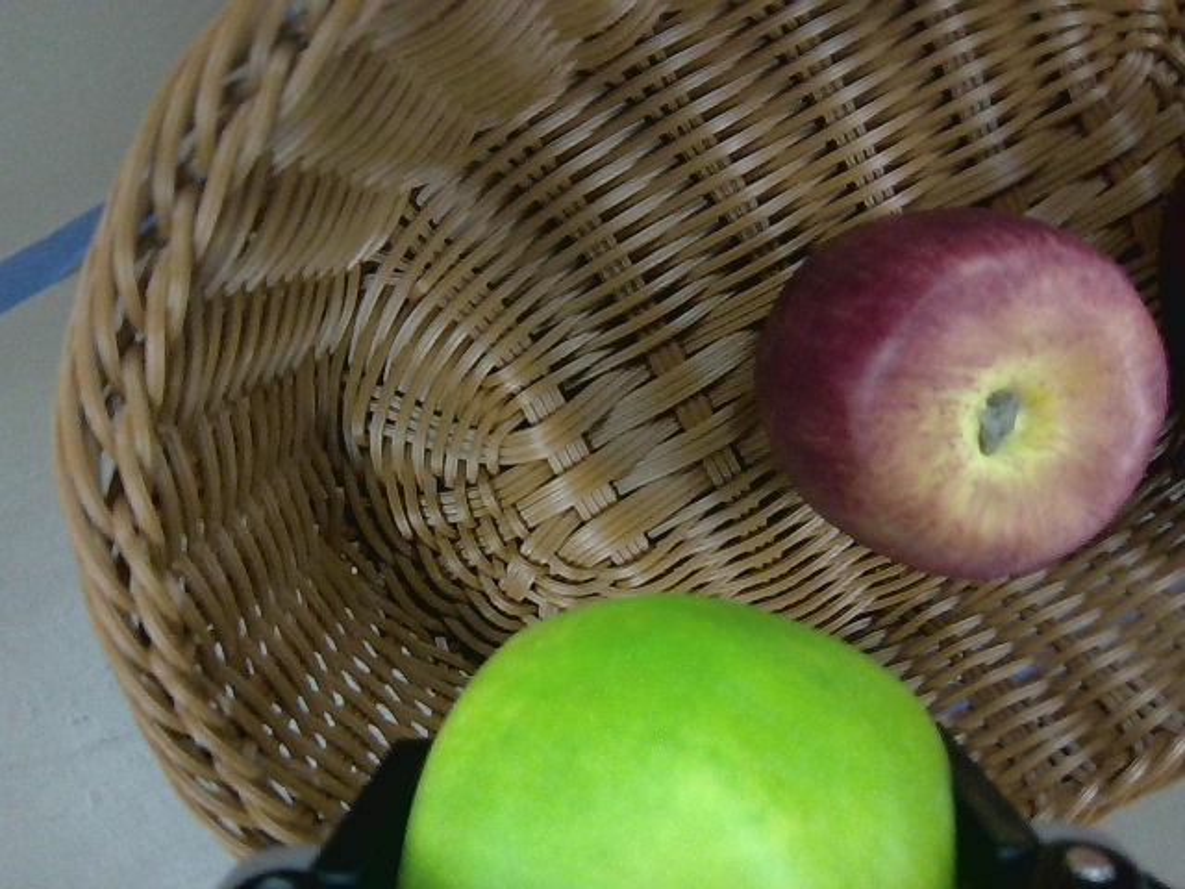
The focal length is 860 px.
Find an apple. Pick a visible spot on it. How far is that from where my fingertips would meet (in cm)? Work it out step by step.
Where the fingertips would meet: pixel (659, 754), depth: about 16.0 cm
Apple: pixel (965, 375), depth: about 15.8 cm
Forward = object depth - fingertip depth = 15.8 - 16.0 = -0.2 cm
Right of the fingertips: about 5.6 cm
Down from the fingertips: about -7.0 cm
Straight-line distance = sqrt(forward^2 + right^2 + down^2) = sqrt((-0.2)^2 + 5.6^2 + (-7.0)^2) = 9.0 cm
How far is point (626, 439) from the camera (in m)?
0.222
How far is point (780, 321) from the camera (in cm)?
19.2
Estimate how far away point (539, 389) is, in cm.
21.6
